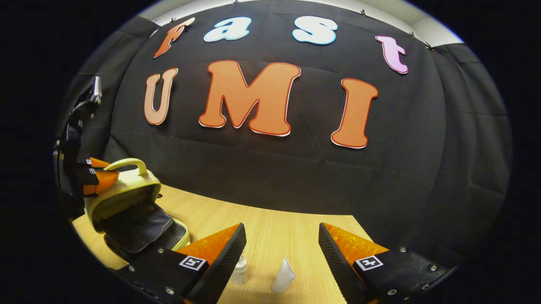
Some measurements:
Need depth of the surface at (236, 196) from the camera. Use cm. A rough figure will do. Approx. 66 centimeters.
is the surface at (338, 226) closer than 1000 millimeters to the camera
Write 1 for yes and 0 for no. 1
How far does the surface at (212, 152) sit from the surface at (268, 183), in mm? Approx. 275 millimeters.
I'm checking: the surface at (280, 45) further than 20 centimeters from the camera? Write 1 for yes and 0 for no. 1
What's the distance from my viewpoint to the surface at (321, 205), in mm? Approx. 630 millimeters.
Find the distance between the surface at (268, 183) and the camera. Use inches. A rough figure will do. Approx. 25 inches.
